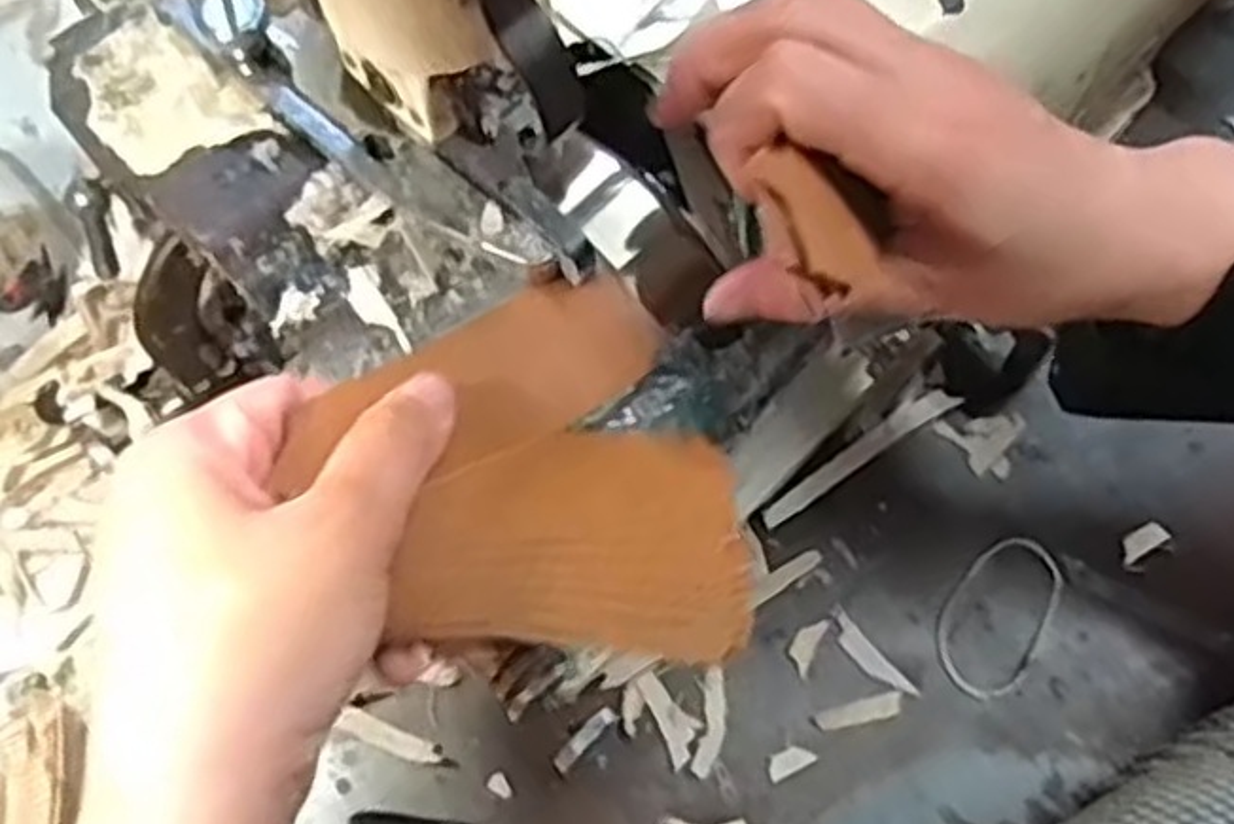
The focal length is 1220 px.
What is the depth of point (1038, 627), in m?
0.440
